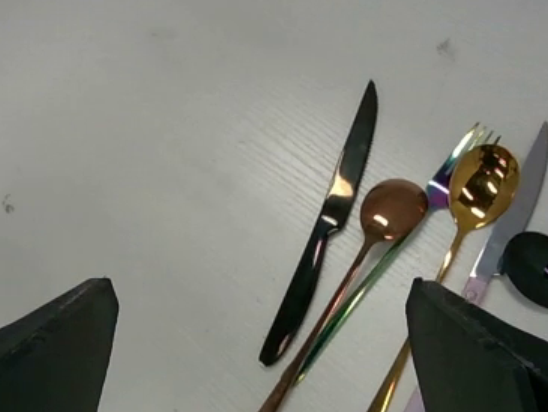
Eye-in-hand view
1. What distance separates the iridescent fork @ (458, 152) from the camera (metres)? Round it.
About 0.40 m from the camera.
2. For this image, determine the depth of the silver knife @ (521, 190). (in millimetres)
Its depth is about 383 mm.
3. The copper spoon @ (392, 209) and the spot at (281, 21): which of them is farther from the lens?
It's the spot at (281, 21).
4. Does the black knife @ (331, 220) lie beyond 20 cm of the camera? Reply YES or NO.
YES
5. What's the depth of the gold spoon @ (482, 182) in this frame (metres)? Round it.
Around 0.37 m.
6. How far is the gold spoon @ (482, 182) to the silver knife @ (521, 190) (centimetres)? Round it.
Just about 3 cm.
